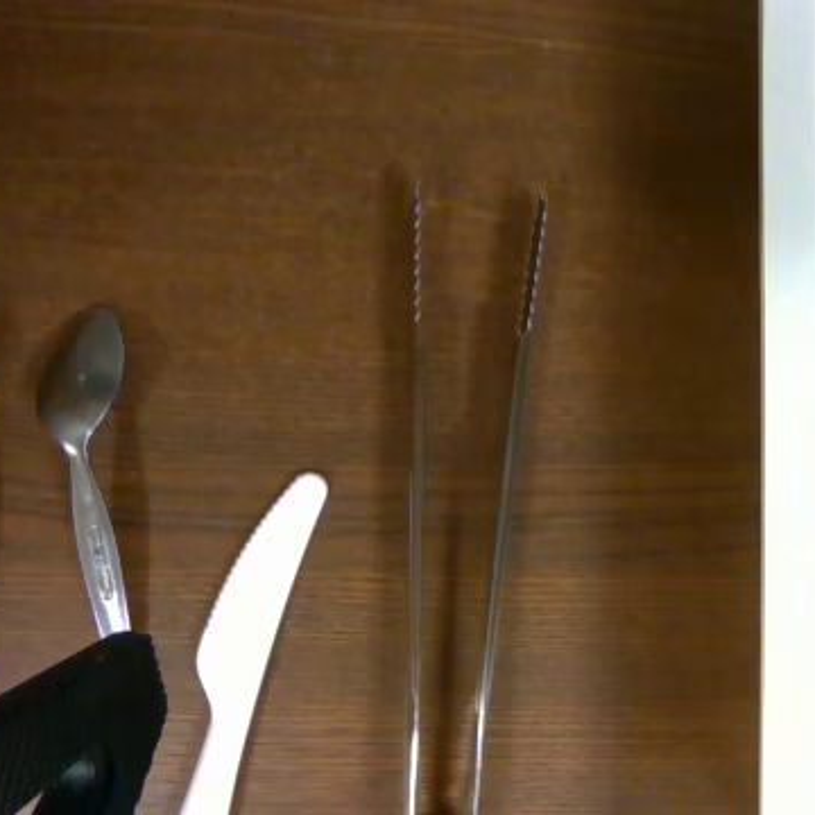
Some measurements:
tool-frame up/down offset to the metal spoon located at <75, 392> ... down 1 inch
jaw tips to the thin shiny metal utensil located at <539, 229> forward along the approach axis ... 7 inches
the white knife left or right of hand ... left
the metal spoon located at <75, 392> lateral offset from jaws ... left 5 inches
